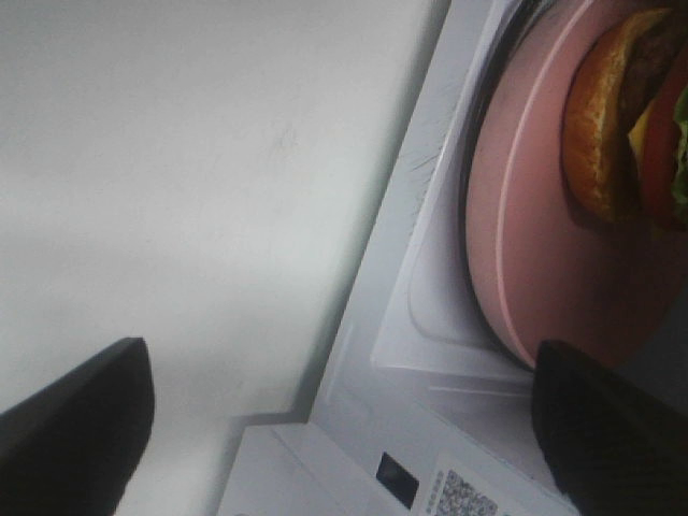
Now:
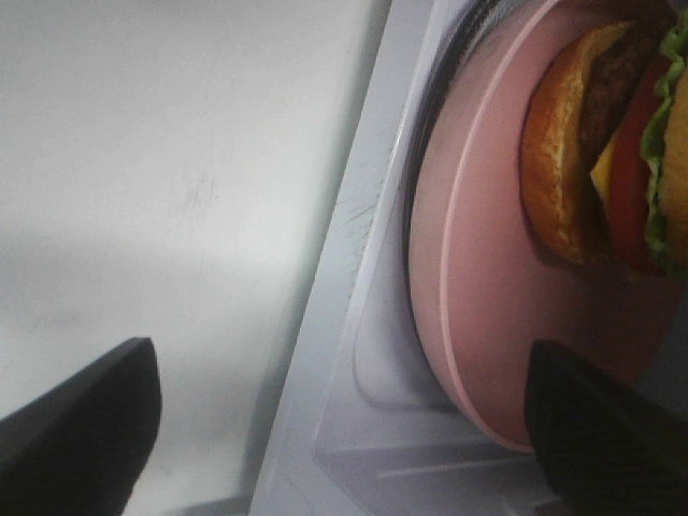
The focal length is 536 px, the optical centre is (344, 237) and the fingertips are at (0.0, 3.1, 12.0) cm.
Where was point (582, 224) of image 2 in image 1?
[615, 184]
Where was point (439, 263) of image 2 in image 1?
[498, 204]
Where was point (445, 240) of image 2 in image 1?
[504, 184]
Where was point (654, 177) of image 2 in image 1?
[684, 138]
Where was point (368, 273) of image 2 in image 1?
[427, 215]
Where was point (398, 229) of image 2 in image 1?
[456, 179]
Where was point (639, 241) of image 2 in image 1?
[666, 197]
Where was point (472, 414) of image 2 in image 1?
[518, 346]
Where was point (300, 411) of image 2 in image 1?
[360, 332]
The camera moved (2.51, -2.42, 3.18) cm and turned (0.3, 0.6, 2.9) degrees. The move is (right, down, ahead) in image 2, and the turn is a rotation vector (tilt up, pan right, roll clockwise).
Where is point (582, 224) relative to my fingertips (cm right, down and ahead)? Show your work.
Same point in image 1: (615, 184)
Lens distortion: small
Corrected for the turn = (615, 184) rotated by (-0.3, -0.6, -2.9) degrees = (605, 174)
Parallax in y = 174 - 224 = -50 px
Pixels from centre = 174 - 237 = -63 px
Depth = (focal length · move down - pixels from centre · move ahead) / parallax = (536 · (-2.42) - (-63) · 3.18) / (-50) = (-1297.12 - (-200.34)) / (-50) = -1096.78 / (-50) = 21.9 cm
Right of the camera = (x - centre x) · depth / focal length = (582 - 344) · 21.9 / 536 = 9.7 cm
Down from the camera = (y - centre y) · depth / focal length = (224 - 237) · 21.9 / 536 = -0.5 cm
Offset = (right, down, depth) - fingertips = (9.7, -0.5, 21.9) - (0.0, 3.1, 12.0) = (9.7, -3.6, 9.9) cm
Between the fingers? no
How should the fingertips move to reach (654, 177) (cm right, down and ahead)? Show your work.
Same point in image 1: (684, 138)
Lens distortion: small
Corrected for the turn = (684, 138) rotated by (-0.3, -0.6, -2.9) degrees = (671, 125)
Parallax in y = 125 - 177 = -52 px
Pixels from centre = 125 - 237 = -112 px
Depth = (focal length · move down - pixels from centre · move ahead) / parallax = (536 · (-2.42) - (-112) · 3.18) / (-52) = (-1297.12 - (-356.16)) / (-52) = -940.96 / (-52) = 18.1 cm
Right of the camera = (x - centre x) · depth / focal length = (654 - 344) · 18.1 / 536 = 10.5 cm
Down from the camera = (y - centre y) · depth / focal length = (177 - 237) · 18.1 / 536 = -2.0 cm
Offset = (right, down, depth) - fingertips = (10.5, -2.0, 18.1) - (0.0, 3.1, 12.0) = (10.5, -5.1, 6.1) cm
Between the fingers? no
